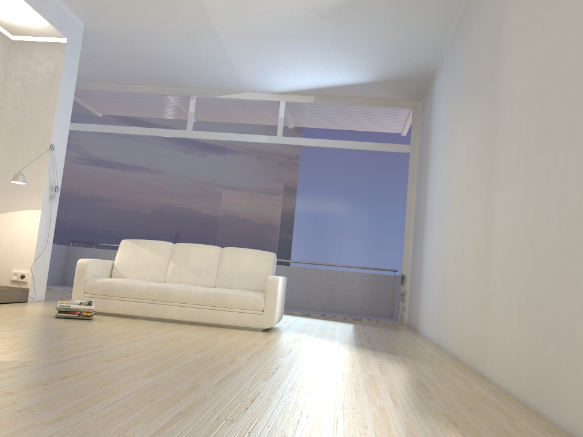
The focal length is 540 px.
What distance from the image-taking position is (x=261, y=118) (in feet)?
33.2

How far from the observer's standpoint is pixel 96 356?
318 cm

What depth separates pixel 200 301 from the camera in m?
5.46

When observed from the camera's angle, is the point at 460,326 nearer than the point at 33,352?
No

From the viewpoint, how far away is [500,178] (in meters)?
3.76

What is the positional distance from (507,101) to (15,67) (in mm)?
5793

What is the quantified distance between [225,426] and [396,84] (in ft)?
22.5

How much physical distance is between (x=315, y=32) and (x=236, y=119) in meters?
4.03

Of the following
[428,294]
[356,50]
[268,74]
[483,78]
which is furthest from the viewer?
[268,74]

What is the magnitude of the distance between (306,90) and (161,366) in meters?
6.36

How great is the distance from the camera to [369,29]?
20.9 feet

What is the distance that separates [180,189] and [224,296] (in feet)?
29.9

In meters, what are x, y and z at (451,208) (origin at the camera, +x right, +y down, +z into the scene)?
(1.63, -0.10, 5.44)

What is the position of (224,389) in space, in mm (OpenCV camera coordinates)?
(-326, 830, 2601)

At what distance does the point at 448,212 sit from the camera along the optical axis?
558 centimetres

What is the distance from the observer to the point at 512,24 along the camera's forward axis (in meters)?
3.76

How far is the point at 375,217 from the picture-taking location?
856cm

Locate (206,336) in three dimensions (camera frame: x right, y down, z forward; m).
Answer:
(-0.73, 1.02, 4.60)

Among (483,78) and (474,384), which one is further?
(483,78)

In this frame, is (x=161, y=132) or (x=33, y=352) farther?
(x=161, y=132)

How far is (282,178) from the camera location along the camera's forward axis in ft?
28.8

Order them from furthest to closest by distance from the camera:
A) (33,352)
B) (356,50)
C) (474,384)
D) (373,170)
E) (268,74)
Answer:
(373,170) → (268,74) → (356,50) → (474,384) → (33,352)

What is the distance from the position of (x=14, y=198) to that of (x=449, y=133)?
5.13 m
